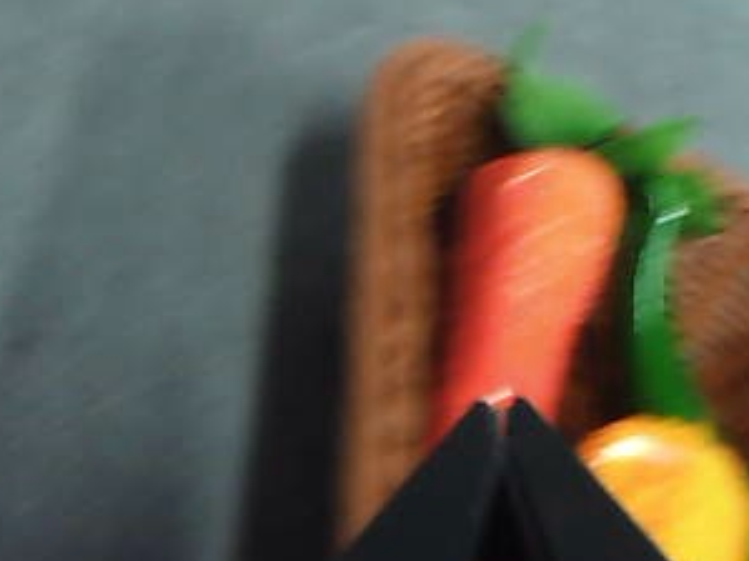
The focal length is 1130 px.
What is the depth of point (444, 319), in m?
0.292
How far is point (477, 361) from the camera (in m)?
0.271
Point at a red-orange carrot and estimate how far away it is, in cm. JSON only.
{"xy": [542, 211], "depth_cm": 29.1}
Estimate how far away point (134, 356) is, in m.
0.275
